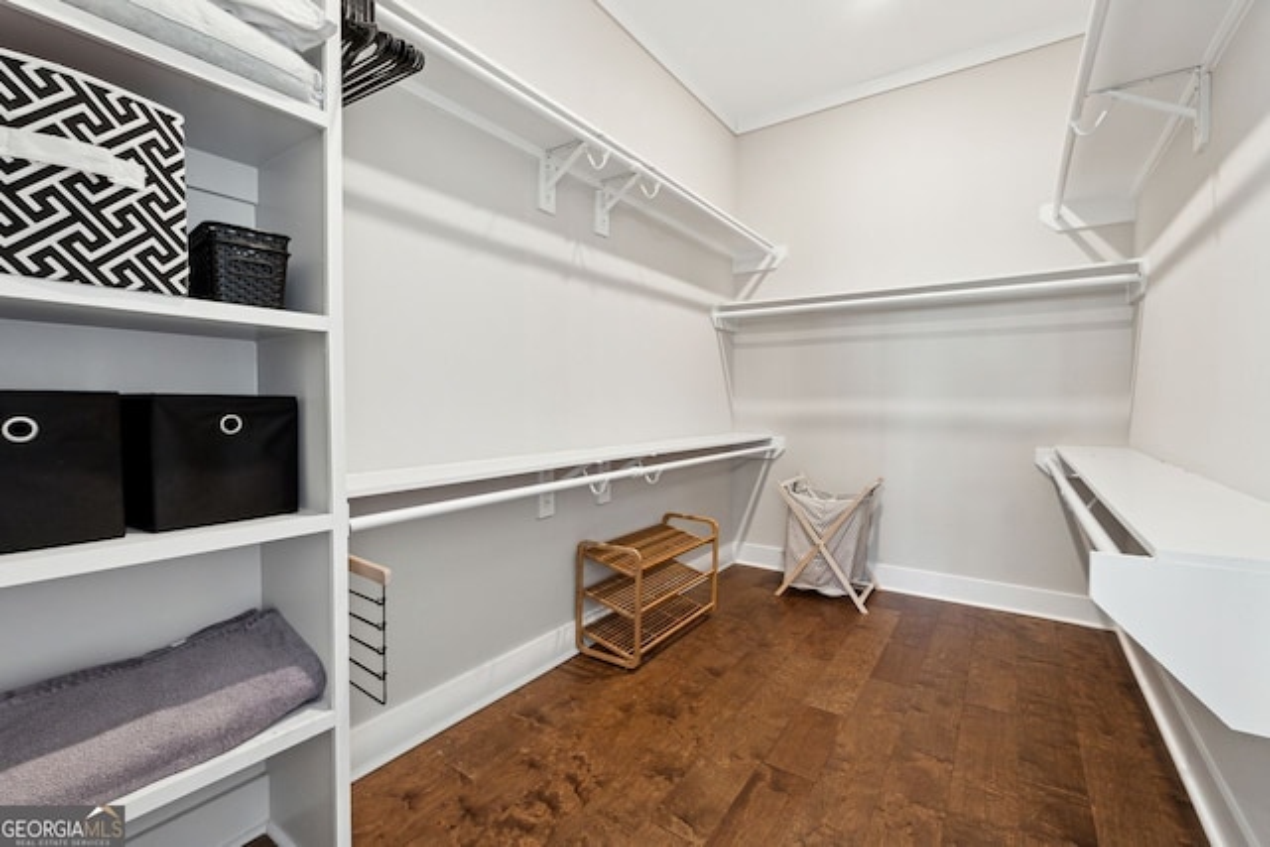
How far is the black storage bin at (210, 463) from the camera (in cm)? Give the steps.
Edges: (123, 463), (300, 463)
True size: about 29.5 cm
Size in the image = 300 - 123 = 177 px
Focal length: about 540 px
Depth = focal length * true size / size in the image = 540 * 29.5 / 177 = 90.0 cm
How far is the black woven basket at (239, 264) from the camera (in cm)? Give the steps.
Edges: (188, 264), (288, 264)
True size: about 17.6 cm
Size in the image = 288 - 188 = 100 px
Depth = focal length * true size / size in the image = 540 * 17.6 / 100 = 95.0 cm
